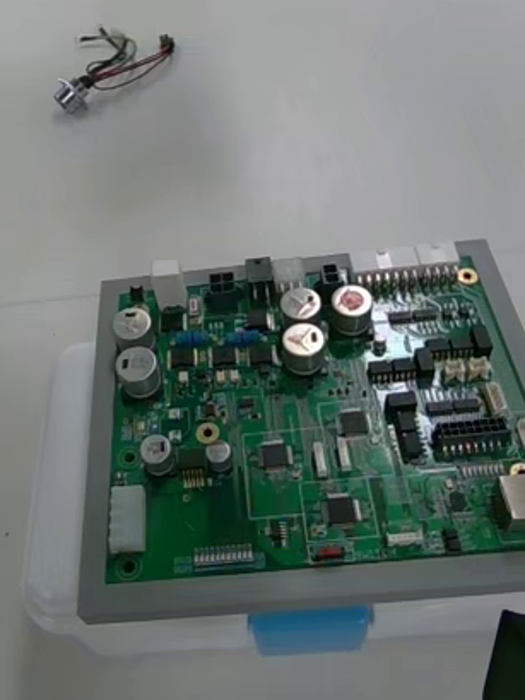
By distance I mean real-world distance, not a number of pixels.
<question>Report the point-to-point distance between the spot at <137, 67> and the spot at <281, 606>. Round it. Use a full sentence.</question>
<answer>The spot at <281, 606> lies at a distance from the spot at <137, 67> of about 25 in.</answer>
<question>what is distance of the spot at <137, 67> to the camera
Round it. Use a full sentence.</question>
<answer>The z-distance from the camera to the spot at <137, 67> is 28 in.</answer>
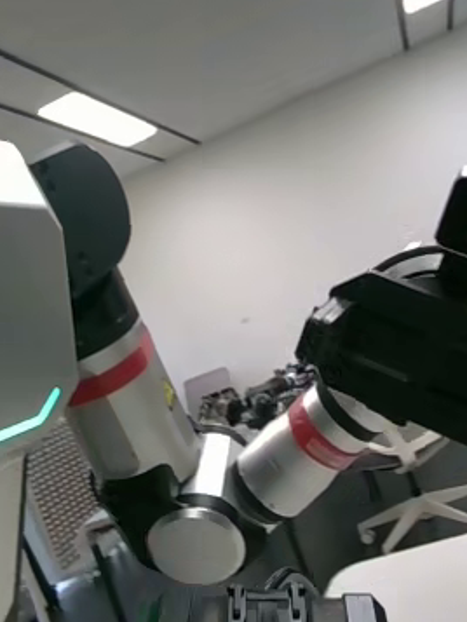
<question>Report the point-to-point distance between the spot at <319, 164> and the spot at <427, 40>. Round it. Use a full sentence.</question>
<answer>The spot at <427, 40> lies at a distance from the spot at <319, 164> of about 46 in.</answer>
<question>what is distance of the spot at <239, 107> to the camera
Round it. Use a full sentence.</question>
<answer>The z-distance from the camera to the spot at <239, 107> is 191 in.</answer>
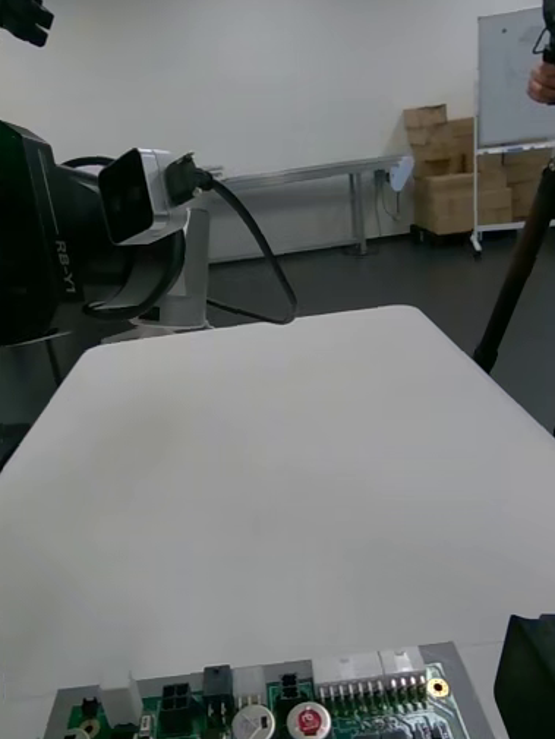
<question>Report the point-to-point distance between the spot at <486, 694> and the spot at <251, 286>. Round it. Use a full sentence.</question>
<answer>The spot at <251, 286> lies at a distance from the spot at <486, 694> of about 159 in.</answer>
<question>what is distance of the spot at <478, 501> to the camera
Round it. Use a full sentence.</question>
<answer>The z-distance from the camera to the spot at <478, 501> is 24 in.</answer>
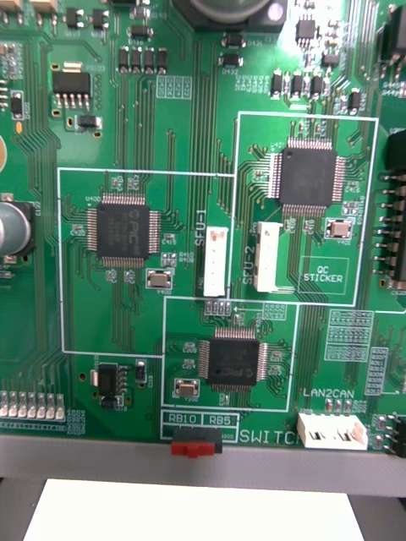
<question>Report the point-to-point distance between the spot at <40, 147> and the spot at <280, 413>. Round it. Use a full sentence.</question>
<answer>The spot at <280, 413> lies at a distance from the spot at <40, 147> of about 3 in.</answer>
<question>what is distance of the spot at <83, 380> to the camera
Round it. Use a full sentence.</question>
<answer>The z-distance from the camera to the spot at <83, 380> is 3 in.</answer>
